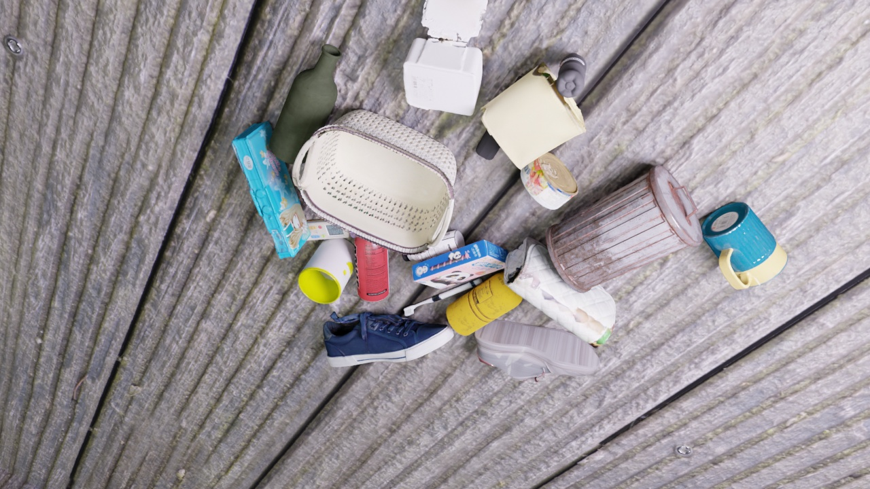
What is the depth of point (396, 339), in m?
1.184
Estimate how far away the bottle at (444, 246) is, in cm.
112.1
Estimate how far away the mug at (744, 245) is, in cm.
93.6
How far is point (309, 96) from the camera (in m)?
0.957
